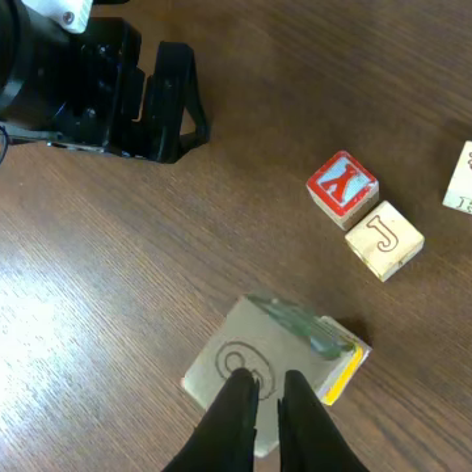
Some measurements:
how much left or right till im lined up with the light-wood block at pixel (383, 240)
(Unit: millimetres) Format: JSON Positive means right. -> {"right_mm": 63}
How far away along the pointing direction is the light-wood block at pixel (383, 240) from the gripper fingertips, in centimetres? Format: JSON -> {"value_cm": 13.5}
